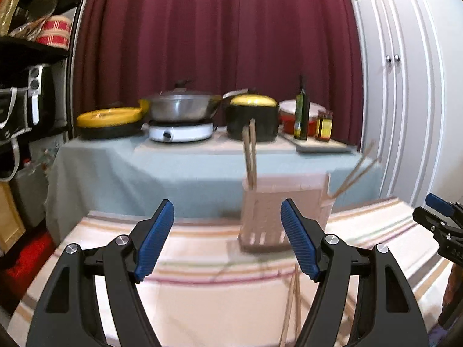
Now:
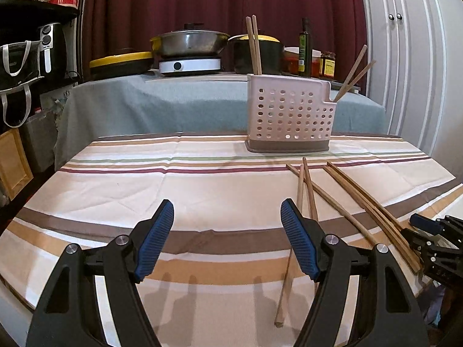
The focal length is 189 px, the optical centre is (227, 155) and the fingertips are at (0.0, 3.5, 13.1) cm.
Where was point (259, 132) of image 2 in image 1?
[252, 238]
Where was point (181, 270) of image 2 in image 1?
out of view
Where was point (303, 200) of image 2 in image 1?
[291, 317]
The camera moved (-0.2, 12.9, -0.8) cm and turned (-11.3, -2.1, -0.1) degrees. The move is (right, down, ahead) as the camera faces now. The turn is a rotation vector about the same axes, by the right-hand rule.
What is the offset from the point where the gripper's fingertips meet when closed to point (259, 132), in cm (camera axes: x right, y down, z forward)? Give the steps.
In image 1: (252, 238)
Lens distortion: too large to triangulate
Depth by eye ≈ 34.7 cm
Right of the camera = (x - centre x) * depth / focal length = (259 - 227) * 34.7 / 189 = 5.9 cm
Down from the camera = (y - centre y) * depth / focal length = (132 - 155) * 34.7 / 189 = -4.2 cm
From the fingertips = (right, down, depth) - fingertips = (5.9, -4.2, 34.7) - (0.0, 3.5, 13.1) = (5.9, -7.7, 21.6) cm
Would the fingertips close on that exact spot? no
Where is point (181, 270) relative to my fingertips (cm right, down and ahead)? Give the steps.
In image 1: out of view, so can't triangulate
Depth by eye ≈ 14.1 cm
Right of the camera ≈ -4.1 cm
Down from the camera ≈ 10.2 cm
From the fingertips = (right, down, depth) - fingertips = (-4.1, 10.2, 14.1) - (0.0, 3.5, 13.1) = (-4.1, 6.7, 1.0) cm
Would the fingertips close on that exact spot? no
